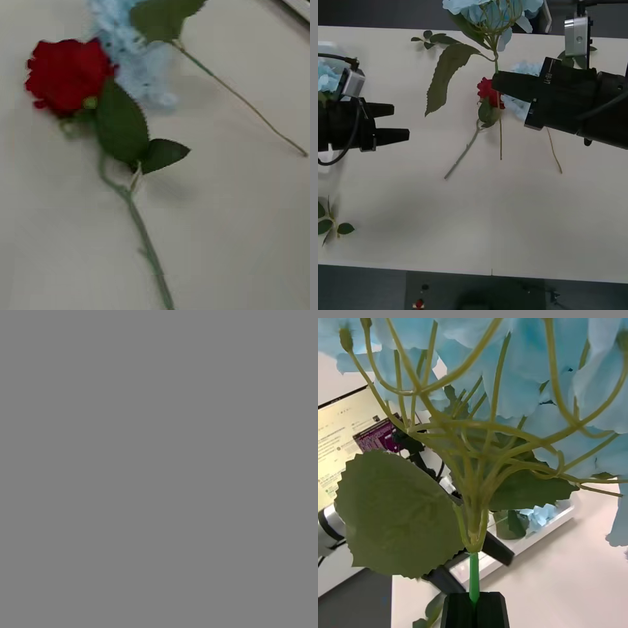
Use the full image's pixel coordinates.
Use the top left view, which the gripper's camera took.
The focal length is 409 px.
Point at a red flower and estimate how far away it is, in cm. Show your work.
Position in the image: (68, 74)
Endpoints: (26, 80), (107, 76)
Apparent span = √((107 − 26)² + (80 − 76)²) = 81 px
Actual span ≈ 6.7 cm
Depth = focal length × actual span / apparent span = 409 × 6.7 / 81 = 33.8 cm
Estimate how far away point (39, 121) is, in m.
0.369
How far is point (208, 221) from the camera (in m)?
0.386
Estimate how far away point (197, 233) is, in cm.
37.2
